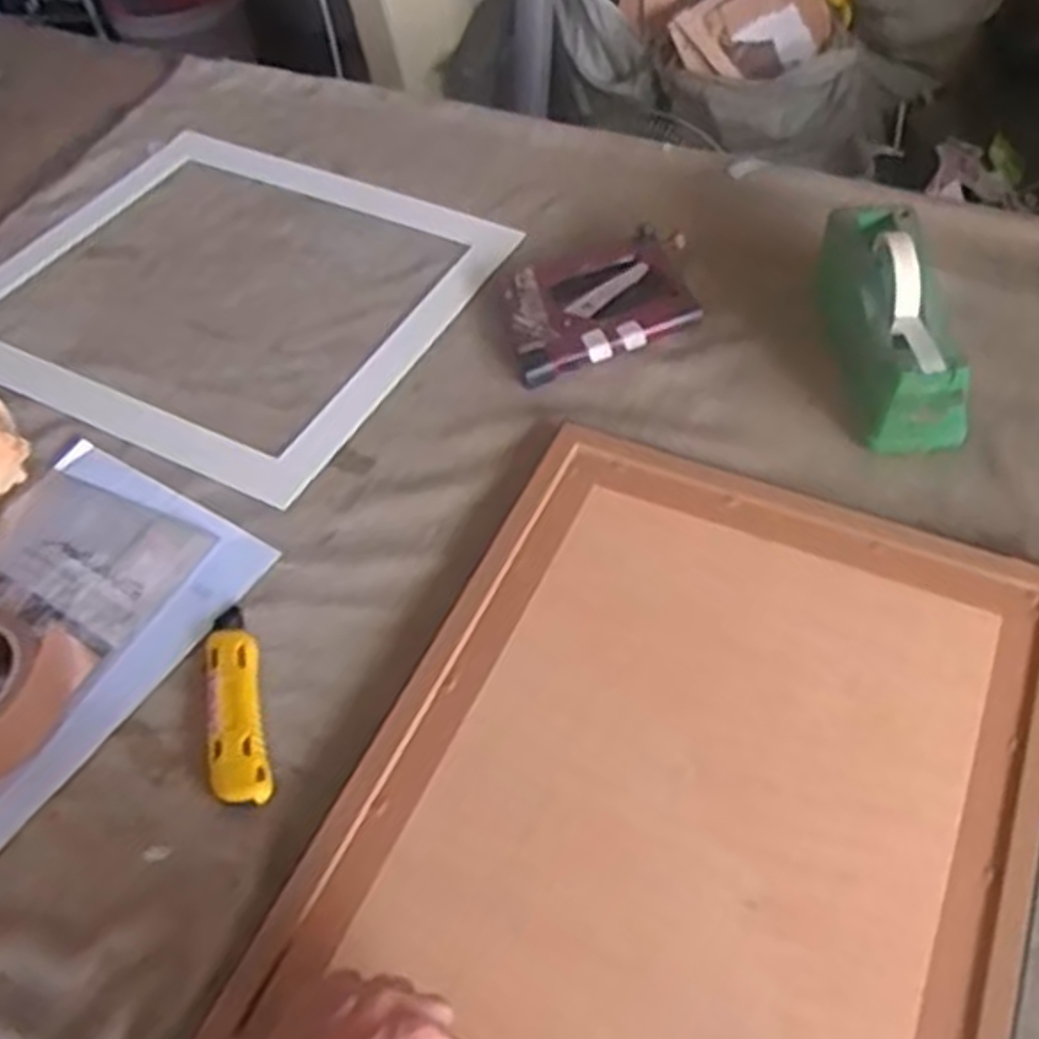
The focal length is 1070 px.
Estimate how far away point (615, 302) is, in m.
0.962
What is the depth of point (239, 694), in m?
0.713
